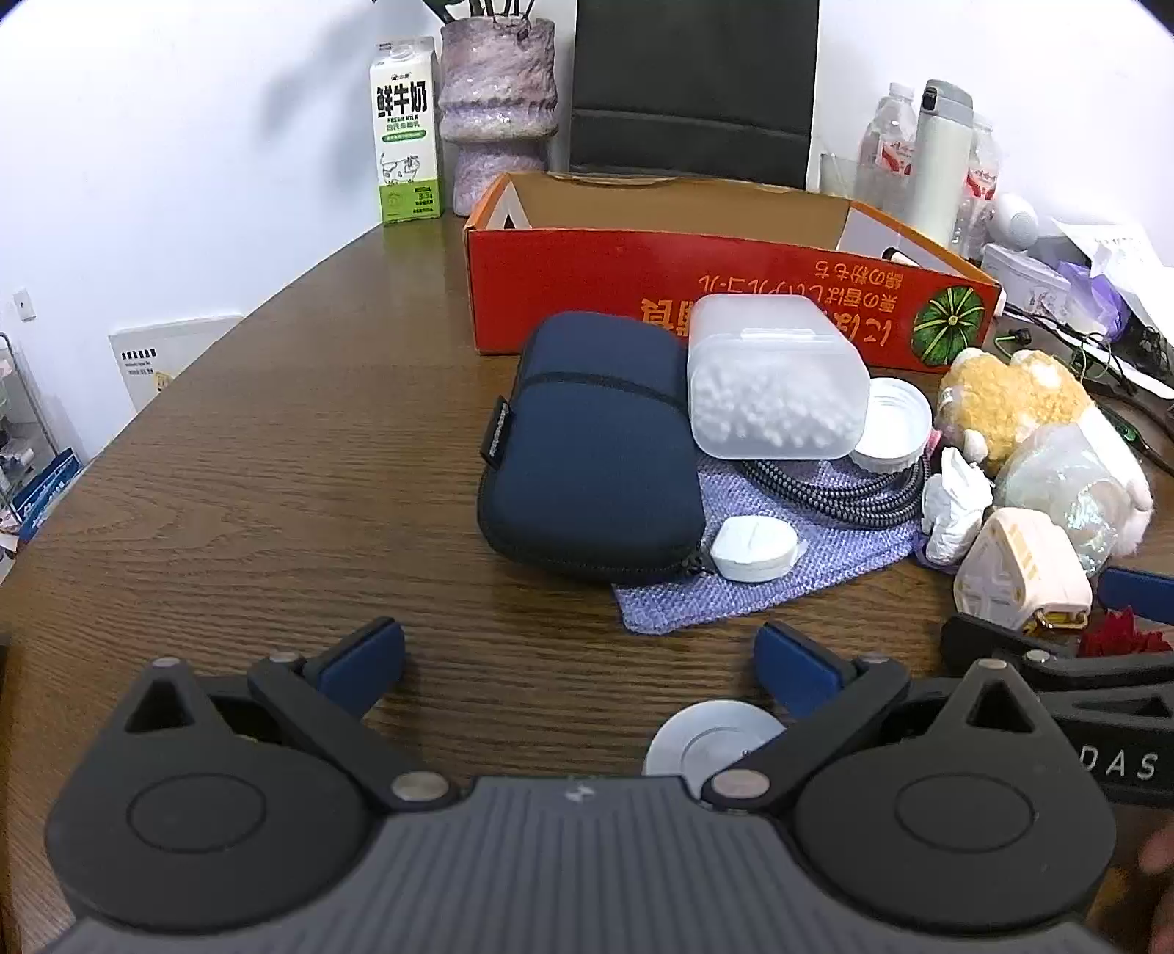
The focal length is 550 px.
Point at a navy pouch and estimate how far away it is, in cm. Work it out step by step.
Position in the image: (595, 448)
Opposite edges: (484, 438), (697, 457)
Size in the image = √((697 − 484)² + (457 − 438)²) = 214 px
Real size ≈ 7.1 cm
Distance from the camera = focal length × real size / size in the image = 550 × 7.1 / 214 = 18.2 cm
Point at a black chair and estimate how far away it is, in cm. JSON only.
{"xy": [694, 89], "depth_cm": 44.1}
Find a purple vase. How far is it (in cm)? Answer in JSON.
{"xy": [500, 111], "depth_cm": 46.1}
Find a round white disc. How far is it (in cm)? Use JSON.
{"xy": [709, 742], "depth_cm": 13.0}
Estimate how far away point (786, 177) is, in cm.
48.3
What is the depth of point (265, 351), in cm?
31.2
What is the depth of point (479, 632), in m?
0.161
